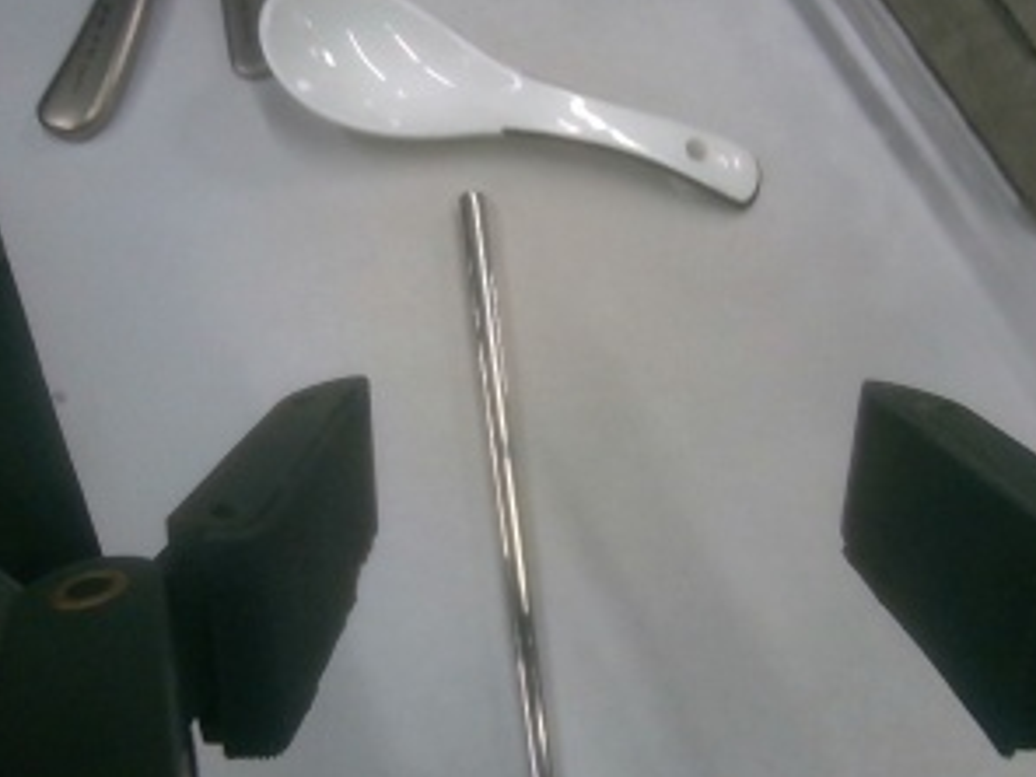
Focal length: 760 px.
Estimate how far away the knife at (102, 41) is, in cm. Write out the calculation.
Real span ≈ 1.6 cm
Edges: (83, 32), (133, 57)
Span in pixels = sqrt((133 - 83)^2 + (57 - 32)^2) = 56 px
Distance = focal length * real span / span in pixels = 760 * 1.6 / 56 = 21.7 cm
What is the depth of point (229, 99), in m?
0.210
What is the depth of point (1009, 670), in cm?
7.2
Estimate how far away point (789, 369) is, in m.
0.194
